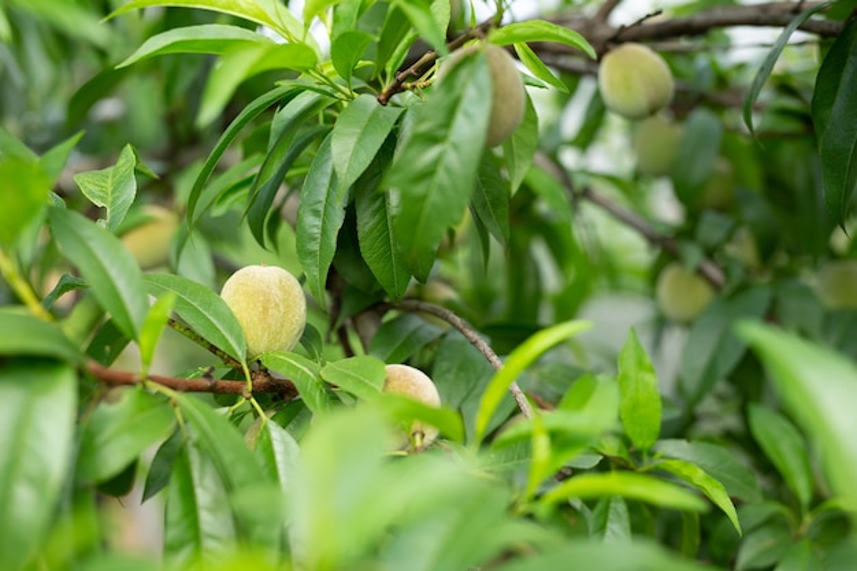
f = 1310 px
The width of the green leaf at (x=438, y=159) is 0.033 m.
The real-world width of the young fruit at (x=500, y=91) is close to 0.037 m.
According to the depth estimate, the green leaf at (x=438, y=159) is 0.526 m from the camera.
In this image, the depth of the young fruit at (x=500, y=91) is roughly 0.577 m.
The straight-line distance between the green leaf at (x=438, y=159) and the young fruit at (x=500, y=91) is 0.068 m.
